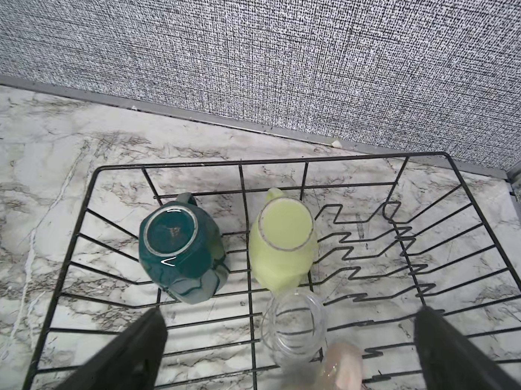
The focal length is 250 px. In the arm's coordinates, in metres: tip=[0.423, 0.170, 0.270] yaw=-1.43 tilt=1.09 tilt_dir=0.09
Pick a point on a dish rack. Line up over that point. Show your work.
Dish rack: at (410, 247)
Going straight down, the gripper lands at: (264, 357)
Error right in the picture ≈ 0.222 m
Error up in the picture ≈ 0.134 m
Picture right, in the arm's axes = (cos(yaw), sin(yaw)) = (cos(-1.43), sin(-1.43)) = (0.140, -0.990)
Picture up, in the arm's axes = (-sin(yaw), cos(yaw)) = (0.990, 0.140)
Move = error right × picture right + error up × picture up = 0.222 × (0.140, -0.990) + 0.134 × (0.990, 0.140) = (0.164, -0.201) m
New position = tip + move = (0.423, 0.170) + (0.164, -0.201) = (0.587, -0.031) m
Distance to move = √(0.164² + (-0.201)²) = 0.259 m
Lined up before the move (within 0.02 m)? 0.259 ≥ 0.02, so no
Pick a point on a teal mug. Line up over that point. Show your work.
Teal mug: at (183, 255)
Going straight down, the gripper lands at: (264, 357)
Error right in the picture ≈ -0.079 m
Error up in the picture ≈ 0.066 m
Picture right, in the arm's axes = (cos(yaw), sin(yaw)) = (cos(-1.43), sin(-1.43)) = (0.140, -0.990)
Picture up, in the arm's axes = (-sin(yaw), cos(yaw)) = (0.990, 0.140)
Move = error right × picture right + error up × picture up = -0.079 × (0.140, -0.990) + 0.066 × (0.990, 0.140) = (0.054, 0.087) m
New position = tip + move = (0.423, 0.170) + (0.054, 0.087) = (0.477, 0.257) m
Distance to move = √(0.054² + 0.087²) = 0.102 m
Lined up before the move (within 0.02 m)? 0.102 ≥ 0.02, so no
